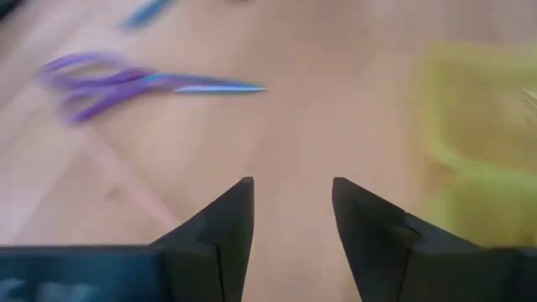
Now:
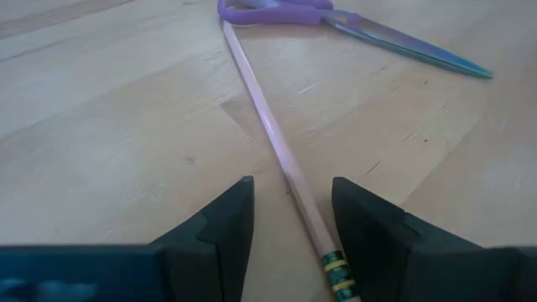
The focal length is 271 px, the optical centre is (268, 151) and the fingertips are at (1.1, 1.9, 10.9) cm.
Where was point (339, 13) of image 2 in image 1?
[153, 79]
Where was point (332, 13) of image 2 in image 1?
[149, 81]
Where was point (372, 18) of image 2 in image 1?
[176, 73]
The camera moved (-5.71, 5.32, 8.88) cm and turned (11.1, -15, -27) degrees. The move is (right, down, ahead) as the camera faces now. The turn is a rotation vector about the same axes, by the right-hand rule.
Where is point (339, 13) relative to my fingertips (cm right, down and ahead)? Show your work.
Match in image 1: (153, 79)
Lens distortion: small
Corrected for the turn = (153, 79) rotated by (-11.1, 15, 27) degrees = (259, 110)
Parallax in y = 110 - 13 = 97 px
Pixels from centre = 110 - 151 = -41 px
Depth = (focal length × move down - pixels from centre × move ahead) / parallax = (271 × 5.32 - (-41) × 8.88) / 97 = (1441.72 - (-364.08)) / 97 = 1805.8 / 97 = 18.6 cm
Right of the camera ≈ 5.0 cm
Down from the camera ≈ -9.6 cm
Offset = (right, down, depth) - fingertips = (5.0, -9.6, 18.6) - (1.1, 1.9, 10.9) = (3.9, -11.5, 7.7) cm
Is that point where the fingertips would close? no
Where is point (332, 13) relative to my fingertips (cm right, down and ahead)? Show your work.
Match in image 1: (149, 81)
Lens distortion: small
Corrected for the turn = (149, 81) rotated by (-11.1, 15, 27) degrees = (255, 110)
Parallax in y = 110 - 13 = 97 px
Pixels from centre = 110 - 151 = -41 px
Depth = (focal length × move down - pixels from centre × move ahead) / parallax = (271 × 5.32 - (-41) × 8.88) / 97 = (1441.72 - (-364.08)) / 97 = 1805.8 / 97 = 18.6 cm
Right of the camera ≈ 4.5 cm
Down from the camera ≈ -9.6 cm
Offset = (right, down, depth) - fingertips = (4.5, -9.6, 18.6) - (1.1, 1.9, 10.9) = (3.4, -11.5, 7.7) cm
Is that point where the fingertips would close? no
